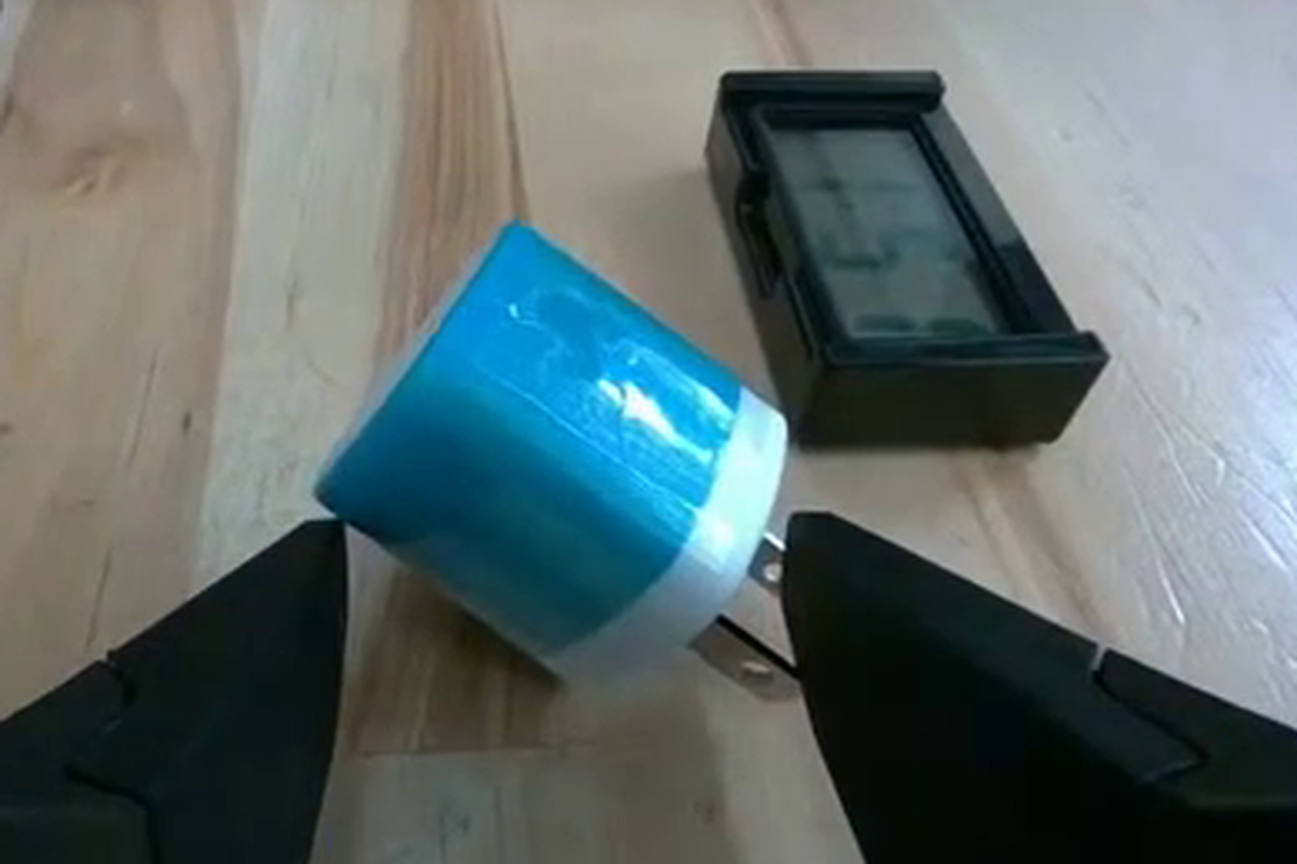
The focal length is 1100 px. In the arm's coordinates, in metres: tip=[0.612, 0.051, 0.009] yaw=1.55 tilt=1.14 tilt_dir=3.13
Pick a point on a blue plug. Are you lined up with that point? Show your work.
Blue plug: at (555, 495)
Where the gripper would land if lowered straight down: (597, 577)
Offset right in the image: about -0.005 m
Offset up in the image: about -0.005 m, ignoring height (the point only appears above the landing spot because of the viewpoint)
Image right, in the arm's axes = (cos(yaw), sin(yaw)) = (cos(1.55), sin(1.55)) = (0.021, 1.000)
Image up, in the arm's axes = (-sin(yaw), cos(yaw)) = (-1.000, 0.021)
Move = offset right * image right + offset up * image up = -0.005 * (0.021, 1.000) + (-0.005) * (-1.000, 0.021) = (0.005, -0.005) m
New position = tip + move = (0.612, 0.051) + (0.005, -0.005) = (0.617, 0.046) m
Length of the move = sqrt(0.005^2 + (-0.005)^2) = 0.007 m
Lined up (within 0.02 m)? 0.007 < 0.02, so yes
